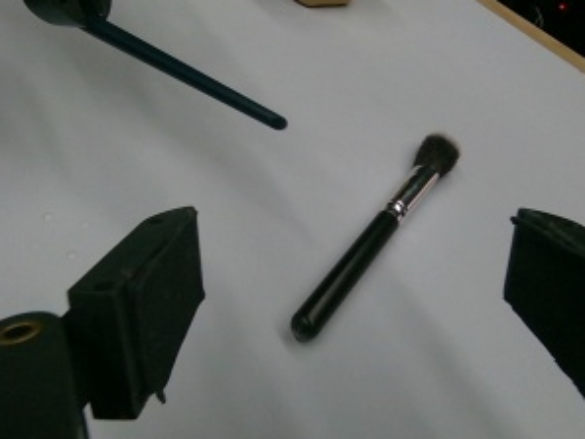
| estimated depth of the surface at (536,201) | 10in |
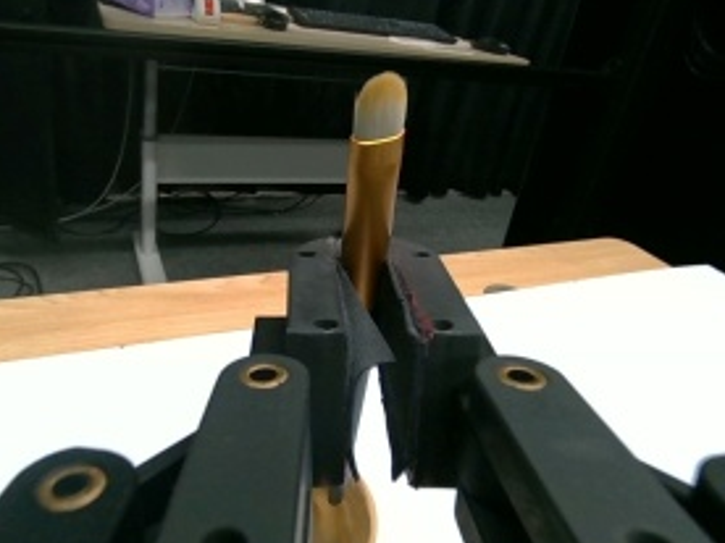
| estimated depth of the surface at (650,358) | 18in |
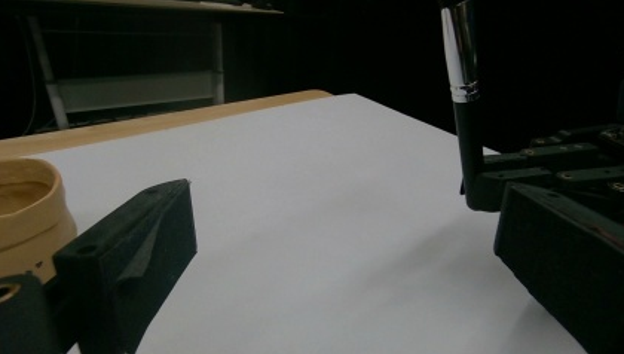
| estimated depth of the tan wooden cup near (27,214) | 7in |
